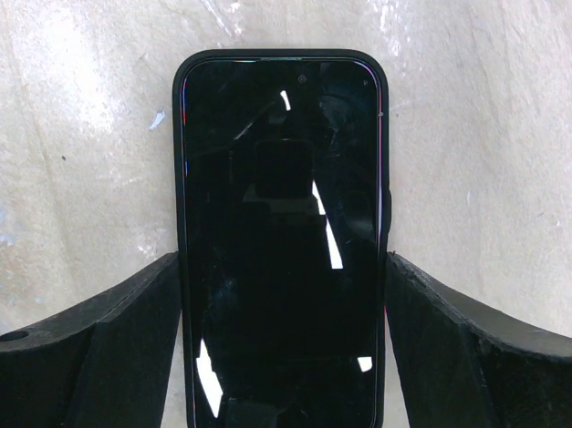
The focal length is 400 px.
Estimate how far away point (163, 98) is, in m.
0.146
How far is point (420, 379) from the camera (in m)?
0.105
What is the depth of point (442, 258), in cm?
15.8
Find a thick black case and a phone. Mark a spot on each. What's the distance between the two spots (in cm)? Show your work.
Thick black case: at (241, 54), depth ≈ 13.4 cm
Phone: at (281, 109), depth ≈ 13.5 cm
Difference in the image plane ≈ 2.3 cm
Depth difference = 13.5 − 13.4 = 0.1 cm
Straight-line distance = √(difference in the image plane² + depth difference²) = √(2.3² + 0.1²) = 2.3 cm
